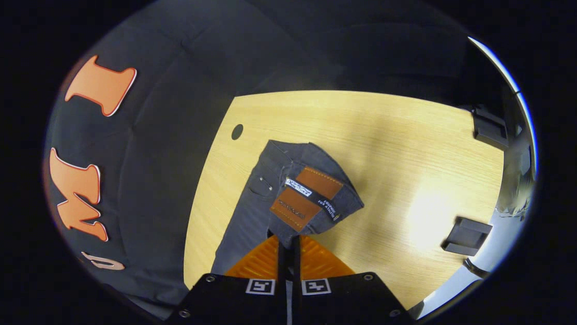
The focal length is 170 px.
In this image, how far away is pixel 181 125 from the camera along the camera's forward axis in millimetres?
465

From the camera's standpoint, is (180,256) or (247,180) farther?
(180,256)

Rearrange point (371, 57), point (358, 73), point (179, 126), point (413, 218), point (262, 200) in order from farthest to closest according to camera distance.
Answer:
point (358, 73)
point (371, 57)
point (179, 126)
point (262, 200)
point (413, 218)

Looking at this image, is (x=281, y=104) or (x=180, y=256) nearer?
(x=281, y=104)

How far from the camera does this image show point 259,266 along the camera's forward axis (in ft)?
0.273

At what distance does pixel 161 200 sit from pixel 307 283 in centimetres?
63.4

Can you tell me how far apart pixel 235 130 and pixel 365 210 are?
454 mm

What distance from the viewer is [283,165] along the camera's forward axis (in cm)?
33.5

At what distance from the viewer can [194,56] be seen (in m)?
0.381

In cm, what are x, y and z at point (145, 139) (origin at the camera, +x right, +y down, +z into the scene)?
(-44.5, -8.5, 36.8)

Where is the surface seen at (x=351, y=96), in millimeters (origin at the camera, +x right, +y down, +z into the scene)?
(128, -153, 299)

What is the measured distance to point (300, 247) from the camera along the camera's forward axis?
0.355 ft

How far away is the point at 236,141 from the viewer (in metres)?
0.492

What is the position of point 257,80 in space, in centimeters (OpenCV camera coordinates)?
(-12.8, -39.1, 61.8)

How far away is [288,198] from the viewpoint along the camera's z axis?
13.9cm

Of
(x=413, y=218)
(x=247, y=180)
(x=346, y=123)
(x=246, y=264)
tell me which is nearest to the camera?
(x=246, y=264)

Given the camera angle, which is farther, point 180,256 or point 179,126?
point 180,256

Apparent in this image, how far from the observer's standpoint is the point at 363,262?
0.622ft

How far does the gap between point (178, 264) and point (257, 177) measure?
779mm

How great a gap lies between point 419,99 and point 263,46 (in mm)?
576

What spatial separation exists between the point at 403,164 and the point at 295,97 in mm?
315

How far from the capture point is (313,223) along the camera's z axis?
12.3cm

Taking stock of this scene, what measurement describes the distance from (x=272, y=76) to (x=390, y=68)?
58.6cm
